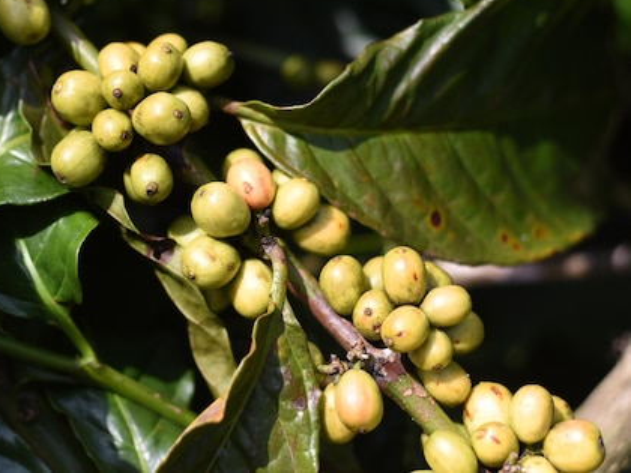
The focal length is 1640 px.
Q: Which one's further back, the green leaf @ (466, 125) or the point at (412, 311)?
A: green leaf @ (466, 125)
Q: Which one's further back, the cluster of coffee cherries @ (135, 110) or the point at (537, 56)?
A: point at (537, 56)
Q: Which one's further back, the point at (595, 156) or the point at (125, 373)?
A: point at (595, 156)
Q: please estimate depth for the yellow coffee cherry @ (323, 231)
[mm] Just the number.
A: 370
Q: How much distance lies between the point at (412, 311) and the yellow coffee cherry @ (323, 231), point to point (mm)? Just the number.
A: 32
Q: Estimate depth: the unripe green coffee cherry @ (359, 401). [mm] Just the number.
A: 340
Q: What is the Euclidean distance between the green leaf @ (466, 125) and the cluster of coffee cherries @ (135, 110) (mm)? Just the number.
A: 94
